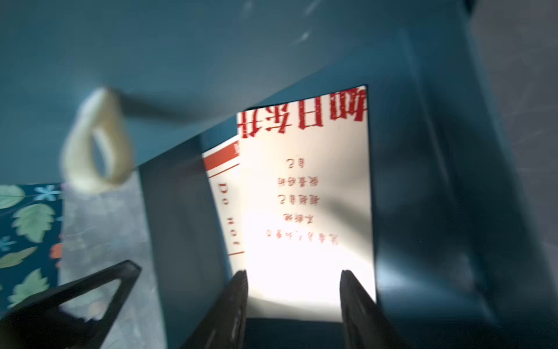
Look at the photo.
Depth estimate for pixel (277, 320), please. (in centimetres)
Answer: 15.5
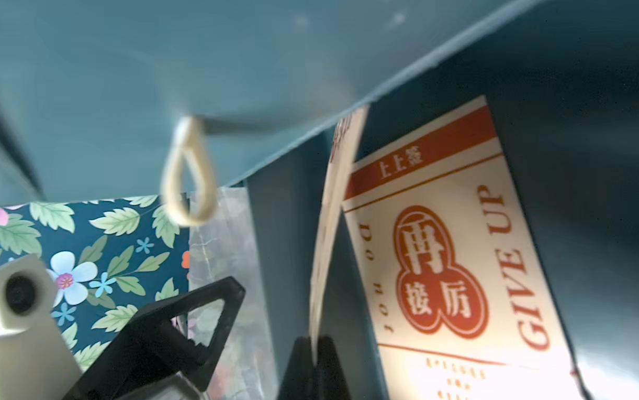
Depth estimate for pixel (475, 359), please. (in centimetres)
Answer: 15.5
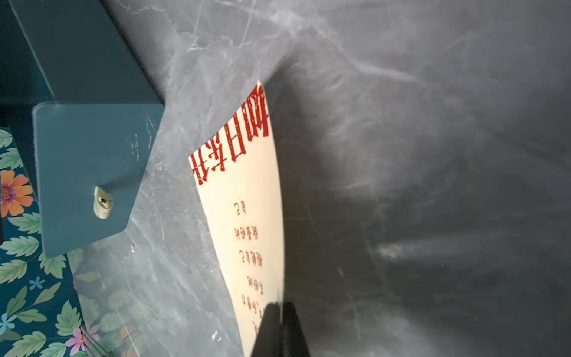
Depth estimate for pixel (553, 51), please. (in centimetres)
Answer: 6.4
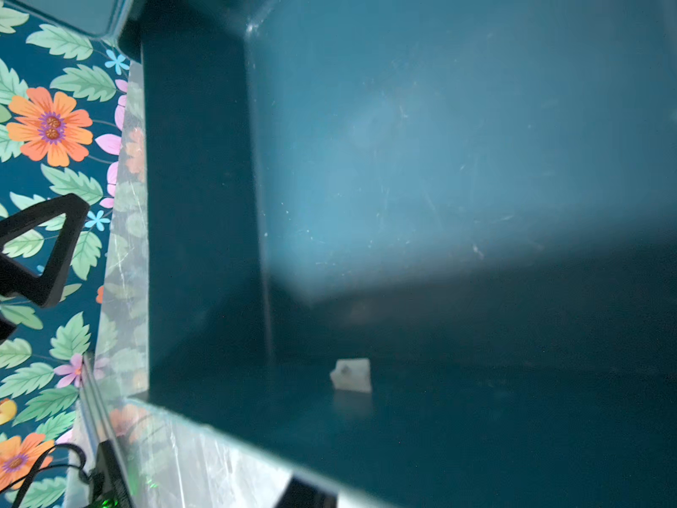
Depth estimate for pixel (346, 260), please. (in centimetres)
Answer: 11.4
